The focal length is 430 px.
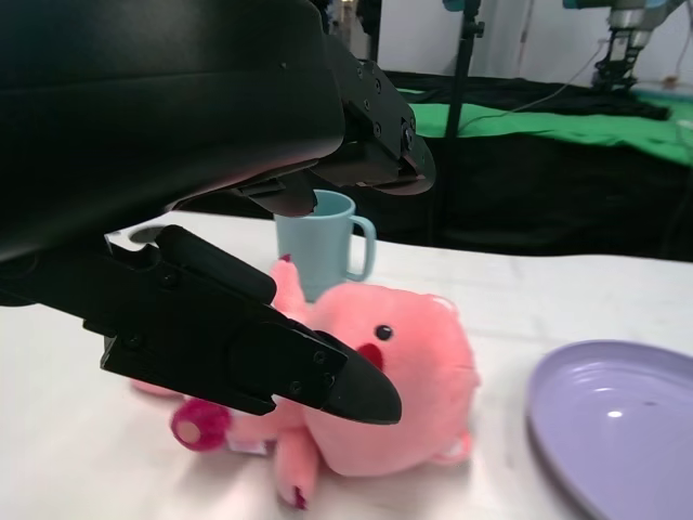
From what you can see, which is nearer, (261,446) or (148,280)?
(148,280)

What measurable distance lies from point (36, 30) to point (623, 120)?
43.03 inches

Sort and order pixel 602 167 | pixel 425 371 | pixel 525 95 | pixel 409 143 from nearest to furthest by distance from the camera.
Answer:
pixel 409 143 < pixel 425 371 < pixel 602 167 < pixel 525 95

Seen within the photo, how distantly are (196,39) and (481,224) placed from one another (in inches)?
33.54

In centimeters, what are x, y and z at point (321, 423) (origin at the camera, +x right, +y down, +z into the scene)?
(-1.7, 9.0, 23.6)

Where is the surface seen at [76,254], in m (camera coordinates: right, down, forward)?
(-0.050, -0.001, 0.077)

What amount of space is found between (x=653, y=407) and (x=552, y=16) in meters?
1.738

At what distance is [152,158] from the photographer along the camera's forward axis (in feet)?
0.203

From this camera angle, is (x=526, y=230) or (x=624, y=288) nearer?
(x=624, y=288)

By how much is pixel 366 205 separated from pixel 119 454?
57.8 cm

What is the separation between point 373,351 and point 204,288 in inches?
6.32

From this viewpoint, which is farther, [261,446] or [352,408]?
[261,446]

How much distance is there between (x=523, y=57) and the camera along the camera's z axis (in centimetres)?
169.5

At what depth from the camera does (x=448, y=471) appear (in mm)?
274

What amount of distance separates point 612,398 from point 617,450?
52 mm

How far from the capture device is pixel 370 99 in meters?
0.124

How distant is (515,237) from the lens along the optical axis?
86.1 cm

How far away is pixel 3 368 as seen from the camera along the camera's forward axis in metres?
0.332

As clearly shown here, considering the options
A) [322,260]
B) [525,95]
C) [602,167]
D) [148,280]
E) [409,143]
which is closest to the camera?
[148,280]

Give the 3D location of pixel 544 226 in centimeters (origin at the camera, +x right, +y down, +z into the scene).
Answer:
(37.7, -6.5, 84.1)

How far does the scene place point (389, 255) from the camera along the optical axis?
53.3cm

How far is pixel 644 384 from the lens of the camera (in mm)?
348

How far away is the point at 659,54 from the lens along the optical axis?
145.3cm
